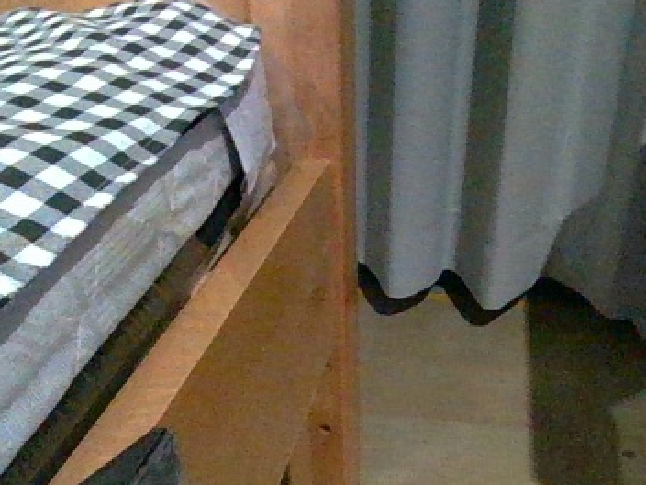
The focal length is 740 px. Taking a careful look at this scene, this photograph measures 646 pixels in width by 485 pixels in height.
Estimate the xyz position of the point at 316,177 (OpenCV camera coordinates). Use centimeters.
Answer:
(-0.3, -4.1, 48.4)

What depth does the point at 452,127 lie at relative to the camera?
0.973 m

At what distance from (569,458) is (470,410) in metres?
0.135

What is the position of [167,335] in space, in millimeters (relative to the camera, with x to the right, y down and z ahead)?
(-66, 40, 319)

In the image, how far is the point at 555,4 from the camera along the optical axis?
84.8cm

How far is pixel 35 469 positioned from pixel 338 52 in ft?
1.056

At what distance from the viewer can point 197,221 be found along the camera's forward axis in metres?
0.374

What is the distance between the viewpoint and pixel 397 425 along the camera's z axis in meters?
0.861

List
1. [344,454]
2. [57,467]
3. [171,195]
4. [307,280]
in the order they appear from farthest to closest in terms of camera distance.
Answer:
[344,454]
[307,280]
[171,195]
[57,467]

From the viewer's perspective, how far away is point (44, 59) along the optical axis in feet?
1.300

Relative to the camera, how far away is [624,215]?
0.938 meters

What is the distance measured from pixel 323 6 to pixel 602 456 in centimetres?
59.7

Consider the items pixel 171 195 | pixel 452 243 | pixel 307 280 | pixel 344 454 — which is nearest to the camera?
pixel 171 195

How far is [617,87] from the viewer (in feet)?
3.025

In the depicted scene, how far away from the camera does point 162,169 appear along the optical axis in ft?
1.140

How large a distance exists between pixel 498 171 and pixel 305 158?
1.607ft

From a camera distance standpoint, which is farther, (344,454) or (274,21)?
(344,454)

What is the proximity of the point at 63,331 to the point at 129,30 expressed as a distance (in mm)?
224

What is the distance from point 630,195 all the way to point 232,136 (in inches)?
26.76

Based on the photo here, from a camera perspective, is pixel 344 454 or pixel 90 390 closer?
pixel 90 390

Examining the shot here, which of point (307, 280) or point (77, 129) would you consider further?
point (307, 280)

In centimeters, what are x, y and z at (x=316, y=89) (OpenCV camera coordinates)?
(-0.3, -10.1, 50.1)

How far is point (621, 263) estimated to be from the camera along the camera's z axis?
38.28 inches
